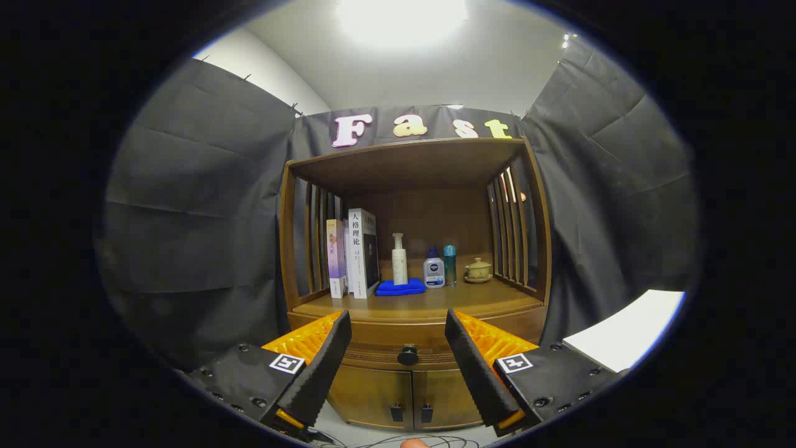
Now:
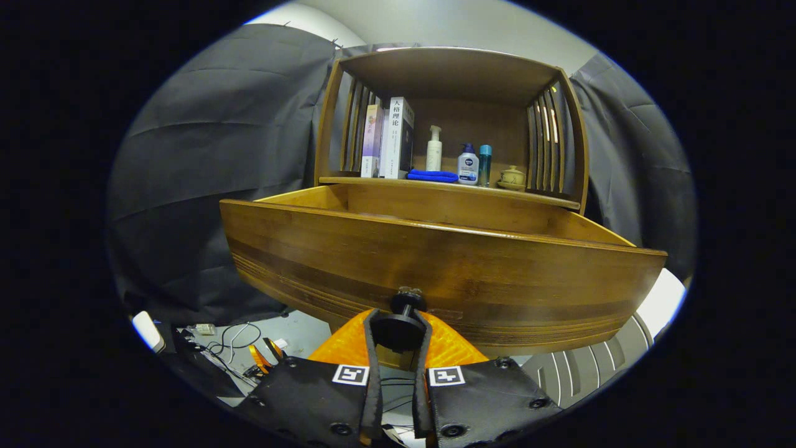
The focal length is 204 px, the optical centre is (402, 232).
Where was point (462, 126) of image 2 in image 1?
[425, 218]
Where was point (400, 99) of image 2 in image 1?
[358, 212]
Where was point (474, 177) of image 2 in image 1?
[440, 280]
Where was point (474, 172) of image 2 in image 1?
[440, 275]
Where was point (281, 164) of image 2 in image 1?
[251, 262]
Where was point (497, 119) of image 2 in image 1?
[457, 206]
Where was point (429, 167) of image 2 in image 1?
[396, 278]
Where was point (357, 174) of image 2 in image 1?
[327, 293]
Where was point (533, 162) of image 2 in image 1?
[497, 247]
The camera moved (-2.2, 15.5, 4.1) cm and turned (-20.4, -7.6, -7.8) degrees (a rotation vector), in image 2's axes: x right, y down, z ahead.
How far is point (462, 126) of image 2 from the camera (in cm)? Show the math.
Match in image 1: (425, 218)
Lens distortion: too large to triangulate
Estimated depth ≈ 60.5 cm
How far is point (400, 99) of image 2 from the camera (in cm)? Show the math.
Match in image 1: (358, 212)
Lens distortion: too large to triangulate
Estimated depth ≈ 43.8 cm
